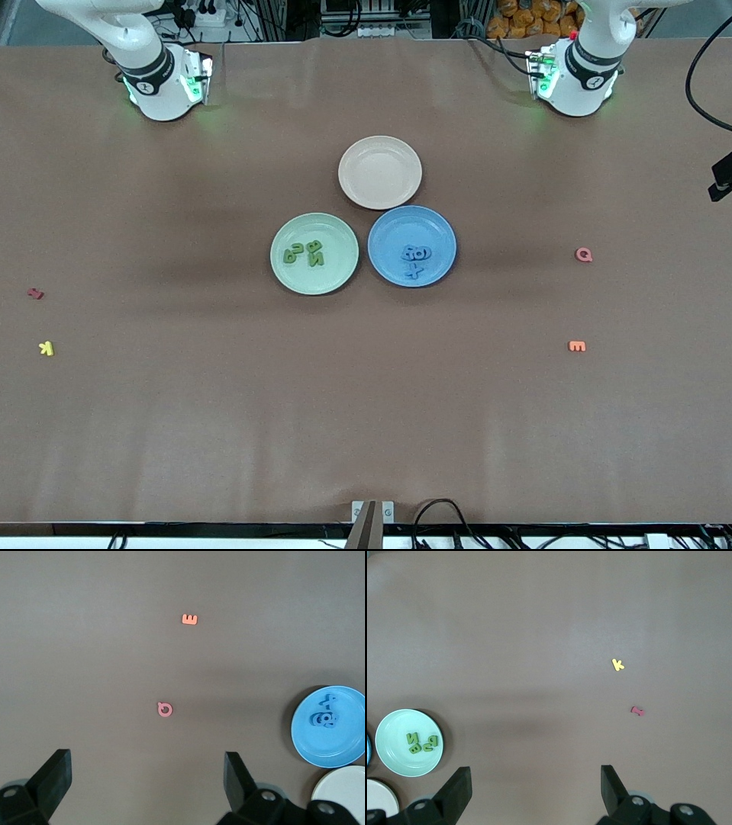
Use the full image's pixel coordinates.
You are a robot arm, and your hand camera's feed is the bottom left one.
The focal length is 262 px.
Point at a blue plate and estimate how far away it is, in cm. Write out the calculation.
Pixel: (344, 740)
Endpoints: (333, 685), (333, 768)
Size in the image = 768 - 685 = 83 px
Actual size ~ 19.9 cm
Distance from the camera = focal length * actual size / size in the image = 262 * 19.9 / 83 = 62.8 cm
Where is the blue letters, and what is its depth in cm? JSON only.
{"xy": [325, 716], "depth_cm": 61.0}
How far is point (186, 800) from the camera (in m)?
0.644
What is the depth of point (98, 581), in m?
0.582
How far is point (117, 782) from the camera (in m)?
0.638
